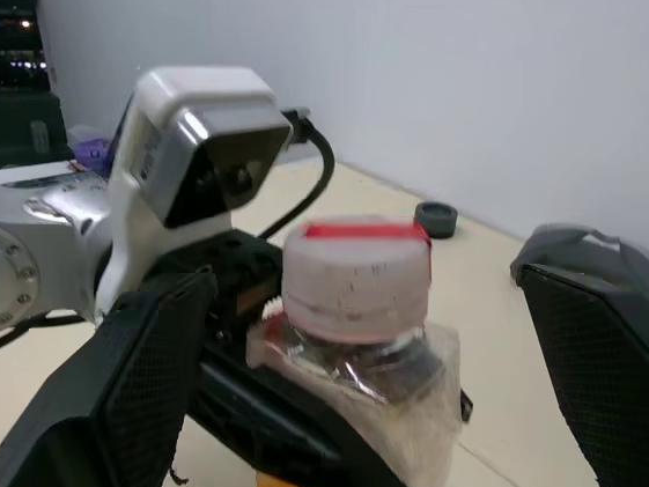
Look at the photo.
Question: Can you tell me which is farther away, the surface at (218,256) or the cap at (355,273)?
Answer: The surface at (218,256)

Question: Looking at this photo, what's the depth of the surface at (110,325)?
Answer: 7.1 cm

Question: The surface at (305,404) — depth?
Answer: 10.6 cm

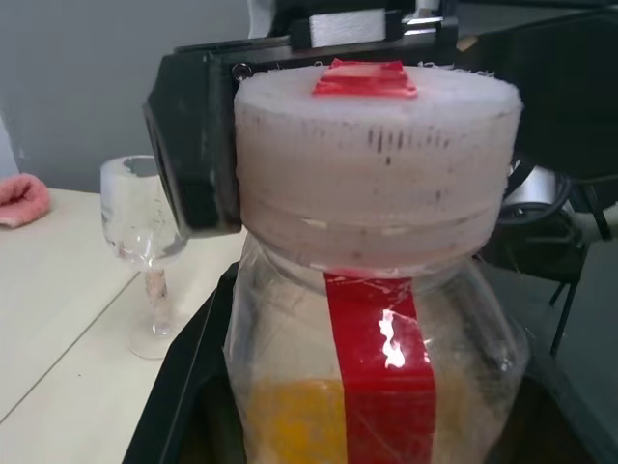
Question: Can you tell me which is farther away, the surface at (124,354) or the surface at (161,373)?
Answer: The surface at (124,354)

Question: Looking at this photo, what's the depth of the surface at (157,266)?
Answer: 31.4 cm

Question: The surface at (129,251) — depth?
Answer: 29.8 cm

